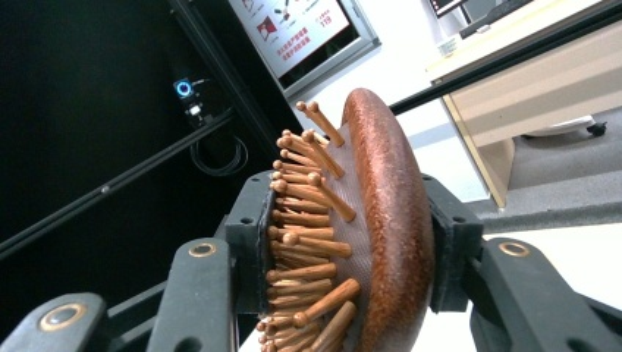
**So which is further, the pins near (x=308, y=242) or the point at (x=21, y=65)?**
That would be the point at (x=21, y=65).

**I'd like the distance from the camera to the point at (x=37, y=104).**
About 109.3cm from the camera.

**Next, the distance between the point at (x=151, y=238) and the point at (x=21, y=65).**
It comes to 74.3cm.

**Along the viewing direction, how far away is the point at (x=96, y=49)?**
Looks like 123.8cm.

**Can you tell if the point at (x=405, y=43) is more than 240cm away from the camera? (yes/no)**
No.

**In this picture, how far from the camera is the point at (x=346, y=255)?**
Close to 8.5cm.

